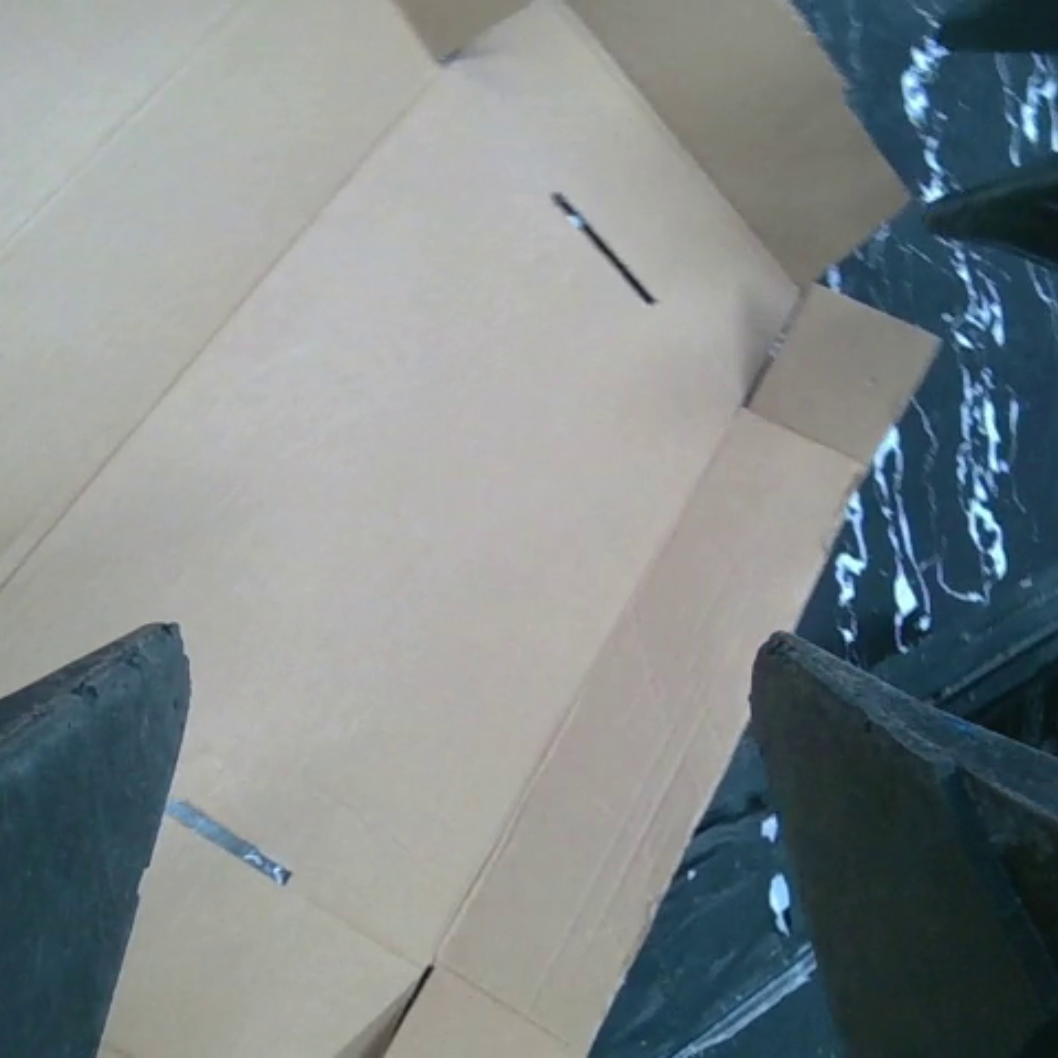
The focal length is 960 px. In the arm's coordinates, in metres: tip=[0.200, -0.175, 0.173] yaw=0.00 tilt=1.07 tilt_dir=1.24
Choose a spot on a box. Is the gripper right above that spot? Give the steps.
Box: pixel (124, 309)
Going straight down, the gripper lands at: (195, 640)
Error right in the picture ≈ -0.025 m
Error up in the picture ≈ 0.097 m
Picture right, in the arm's axes = (cos(yaw), sin(yaw)) = (cos(0.00), sin(0.00)) = (1.000, 0.000)
Picture up, in the arm's axes = (-sin(yaw), cos(yaw)) = (0.000, 1.000)
Move = error right · picture right + error up · picture up = -0.025 · (1.000, 0.000) + 0.097 · (0.000, 1.000) = (-0.025, 0.097) m
Target = tip + move = (0.200, -0.175) + (-0.025, 0.097) = (0.175, -0.078) m
Length of the move = √((-0.025)² + 0.097²) = 0.100 m
Lined up (within 0.02 m)? 0.100 ≥ 0.02, so no
